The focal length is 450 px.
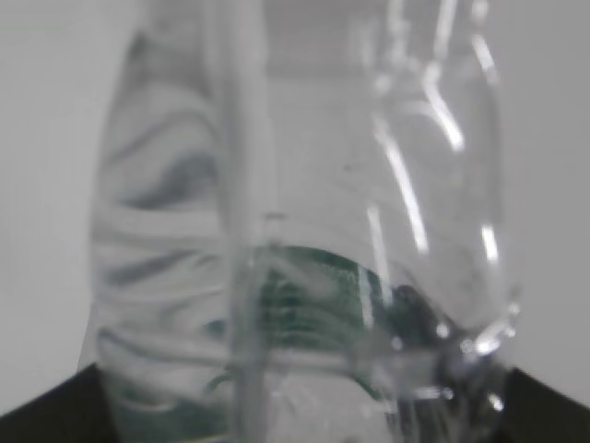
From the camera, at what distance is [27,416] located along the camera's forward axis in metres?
0.064

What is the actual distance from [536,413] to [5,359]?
0.433 meters

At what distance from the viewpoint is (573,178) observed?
0.319 m

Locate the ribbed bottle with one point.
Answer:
(304,277)

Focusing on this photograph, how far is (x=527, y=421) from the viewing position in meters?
0.063

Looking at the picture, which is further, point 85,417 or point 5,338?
point 5,338

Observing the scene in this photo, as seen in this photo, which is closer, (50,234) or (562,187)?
(562,187)

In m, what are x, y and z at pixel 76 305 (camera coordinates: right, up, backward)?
(-0.223, -0.101, -0.460)

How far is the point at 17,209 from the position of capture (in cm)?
39.9

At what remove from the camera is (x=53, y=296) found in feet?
1.481

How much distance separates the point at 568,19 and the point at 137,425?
14.70 inches

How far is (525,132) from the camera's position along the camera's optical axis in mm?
328

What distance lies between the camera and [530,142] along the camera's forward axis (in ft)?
1.074

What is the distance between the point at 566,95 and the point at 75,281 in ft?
1.500

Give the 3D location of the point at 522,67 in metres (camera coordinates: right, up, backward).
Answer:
(0.163, 0.100, -0.331)

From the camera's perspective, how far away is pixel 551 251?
1.058 feet

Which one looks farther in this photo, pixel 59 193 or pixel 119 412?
pixel 59 193

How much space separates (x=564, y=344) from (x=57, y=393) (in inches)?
13.40
